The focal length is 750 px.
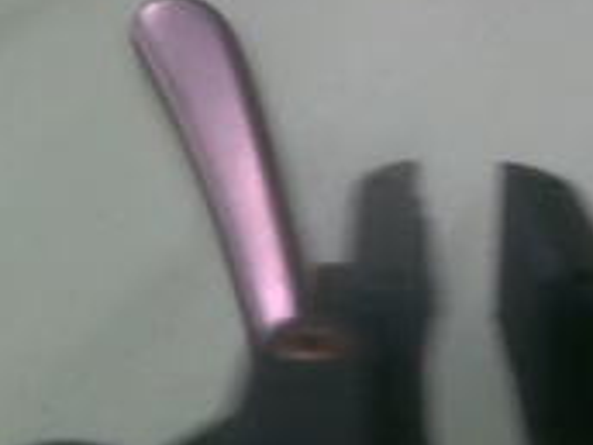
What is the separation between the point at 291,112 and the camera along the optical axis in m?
0.145

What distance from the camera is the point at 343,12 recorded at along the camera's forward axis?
15.2 cm

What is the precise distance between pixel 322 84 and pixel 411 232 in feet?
0.228

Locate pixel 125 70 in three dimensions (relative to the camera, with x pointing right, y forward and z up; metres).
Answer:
(-0.033, 0.148, 0.030)

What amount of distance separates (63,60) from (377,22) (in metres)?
0.062

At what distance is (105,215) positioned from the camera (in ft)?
0.455

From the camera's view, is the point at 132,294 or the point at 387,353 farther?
the point at 132,294

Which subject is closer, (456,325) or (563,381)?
(563,381)

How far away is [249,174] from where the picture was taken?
0.455 feet

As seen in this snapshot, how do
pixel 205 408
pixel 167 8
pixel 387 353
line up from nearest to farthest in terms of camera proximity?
1. pixel 387 353
2. pixel 205 408
3. pixel 167 8

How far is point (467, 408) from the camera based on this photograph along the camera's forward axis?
12.6 cm

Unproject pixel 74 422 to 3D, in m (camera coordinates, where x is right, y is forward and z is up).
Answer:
(-0.035, 0.127, -0.032)

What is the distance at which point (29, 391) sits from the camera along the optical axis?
0.423 ft

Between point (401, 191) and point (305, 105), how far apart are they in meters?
0.058

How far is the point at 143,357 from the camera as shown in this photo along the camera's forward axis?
0.130m

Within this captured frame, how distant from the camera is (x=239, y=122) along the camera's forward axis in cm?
14.2

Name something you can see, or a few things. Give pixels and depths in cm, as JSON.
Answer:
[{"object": "brushed-metal handle", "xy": [215, 153], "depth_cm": 14.1}]

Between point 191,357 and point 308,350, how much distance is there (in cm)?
6.3
